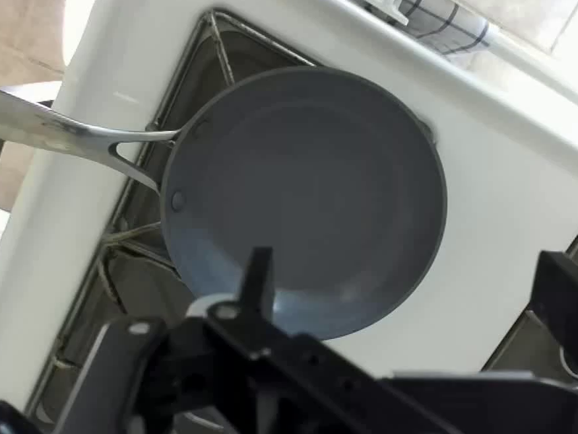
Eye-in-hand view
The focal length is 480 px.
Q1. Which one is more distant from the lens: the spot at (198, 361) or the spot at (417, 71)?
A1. The spot at (417, 71).

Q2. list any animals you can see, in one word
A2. none

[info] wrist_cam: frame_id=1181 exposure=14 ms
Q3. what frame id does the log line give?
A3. frame id 1181

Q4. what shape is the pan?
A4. the pan is round.

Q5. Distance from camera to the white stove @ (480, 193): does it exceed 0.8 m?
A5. No.

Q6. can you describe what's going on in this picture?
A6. a dark frying pan with a metal handle is sitting on a white stove, seen from above. black gripper parts stick into the view along the bottom, and there's some tiled floor and a checked cloth near the top edge.

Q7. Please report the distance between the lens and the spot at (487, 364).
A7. 0.426 m.

